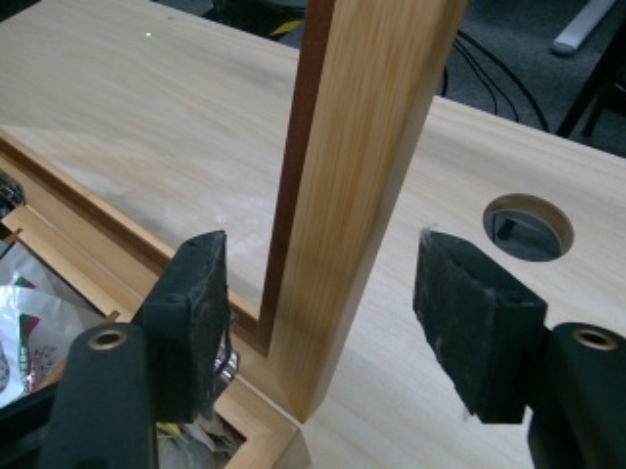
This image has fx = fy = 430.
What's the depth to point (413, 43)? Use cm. 7.1 cm
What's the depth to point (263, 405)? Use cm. 13.5 cm
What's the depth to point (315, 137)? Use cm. 8.6 cm
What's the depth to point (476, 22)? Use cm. 149.9 cm
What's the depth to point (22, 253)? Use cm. 17.0 cm
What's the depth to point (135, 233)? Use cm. 15.7 cm
